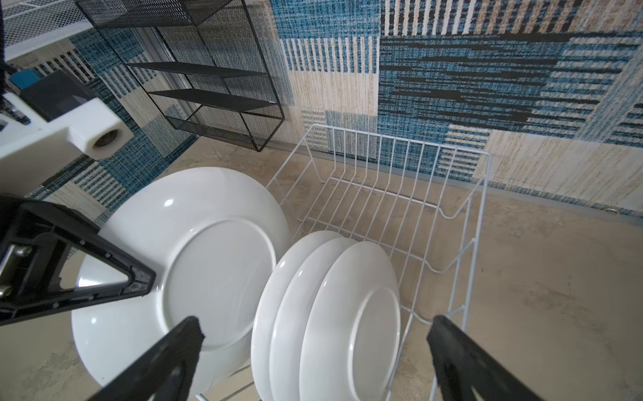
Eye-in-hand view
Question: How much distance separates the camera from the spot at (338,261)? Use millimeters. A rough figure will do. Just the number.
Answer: 243

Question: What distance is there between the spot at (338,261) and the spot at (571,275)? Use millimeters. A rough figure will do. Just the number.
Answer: 382

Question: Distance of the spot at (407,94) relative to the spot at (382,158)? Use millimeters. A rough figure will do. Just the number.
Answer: 158

